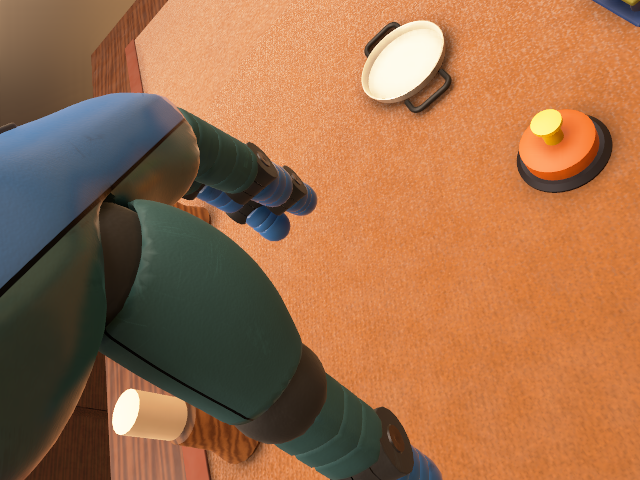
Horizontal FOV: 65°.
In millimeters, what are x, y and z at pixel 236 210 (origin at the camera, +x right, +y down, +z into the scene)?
(-34, -12, 204)

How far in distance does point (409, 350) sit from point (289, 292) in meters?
0.248

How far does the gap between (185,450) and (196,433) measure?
18.1 cm

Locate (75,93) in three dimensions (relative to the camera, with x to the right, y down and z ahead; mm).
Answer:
(-1427, -855, 2935)

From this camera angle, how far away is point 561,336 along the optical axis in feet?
1.798

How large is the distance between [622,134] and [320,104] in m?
0.537

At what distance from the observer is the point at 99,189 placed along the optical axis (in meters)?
0.083

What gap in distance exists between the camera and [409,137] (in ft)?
2.609

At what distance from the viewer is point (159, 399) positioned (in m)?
0.653

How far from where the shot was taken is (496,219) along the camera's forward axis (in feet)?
2.128

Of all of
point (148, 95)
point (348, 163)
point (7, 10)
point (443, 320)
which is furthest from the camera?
point (7, 10)

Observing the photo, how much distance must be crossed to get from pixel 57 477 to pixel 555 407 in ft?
7.478

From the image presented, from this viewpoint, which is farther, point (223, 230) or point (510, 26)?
point (223, 230)

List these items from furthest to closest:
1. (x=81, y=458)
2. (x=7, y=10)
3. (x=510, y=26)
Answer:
(x=7, y=10), (x=81, y=458), (x=510, y=26)

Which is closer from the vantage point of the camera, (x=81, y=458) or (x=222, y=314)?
(x=222, y=314)

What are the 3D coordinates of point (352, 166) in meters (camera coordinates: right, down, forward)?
(0.055, -0.124, 0.850)

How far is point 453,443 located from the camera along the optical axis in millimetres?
575

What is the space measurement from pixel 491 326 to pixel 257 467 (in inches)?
15.62

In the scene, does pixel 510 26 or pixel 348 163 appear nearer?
pixel 510 26

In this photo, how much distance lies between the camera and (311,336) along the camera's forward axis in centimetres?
76.4

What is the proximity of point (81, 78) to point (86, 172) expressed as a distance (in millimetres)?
3235

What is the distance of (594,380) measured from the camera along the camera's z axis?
1.683ft

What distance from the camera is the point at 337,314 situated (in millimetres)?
750
